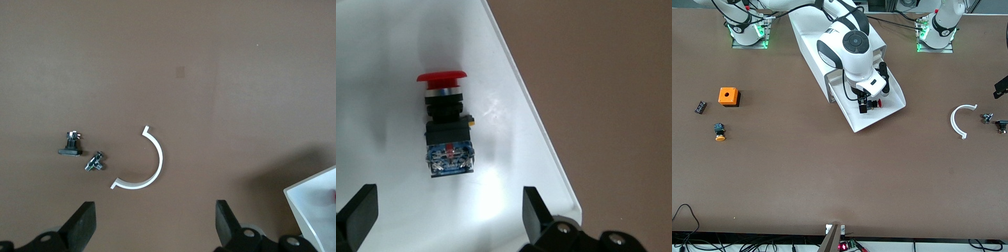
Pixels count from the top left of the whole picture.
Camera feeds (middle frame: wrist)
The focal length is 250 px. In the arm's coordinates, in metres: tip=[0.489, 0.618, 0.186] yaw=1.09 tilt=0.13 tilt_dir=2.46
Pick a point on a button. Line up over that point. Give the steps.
Button: at (447, 133)
Spot straight below the gripper: (453, 177)
Gap right in the picture ≈ -0.005 m
Gap up in the picture ≈ 0.036 m
Picture right, in the arm's axes = (cos(yaw), sin(yaw)) = (cos(1.09), sin(1.09)) = (0.462, 0.887)
Picture up, in the arm's axes = (-sin(yaw), cos(yaw)) = (-0.887, 0.462)
Move = gap right × picture right + gap up × picture up = -0.005 × (0.462, 0.887) + 0.036 × (-0.887, 0.462) = (-0.034, 0.012) m
Target = tip + move = (0.489, 0.618) + (-0.034, 0.012) = (0.455, 0.630) m
Length of the move = √((-0.034)² + 0.012²) = 0.036 m
Lined up before the move (within 0.02 m)? 0.036 ≥ 0.02, so no
